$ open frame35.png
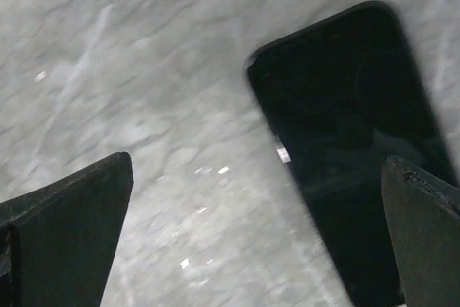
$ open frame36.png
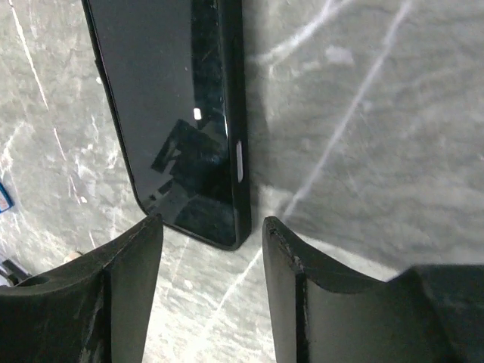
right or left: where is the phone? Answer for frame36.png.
left
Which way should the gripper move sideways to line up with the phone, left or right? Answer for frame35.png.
right
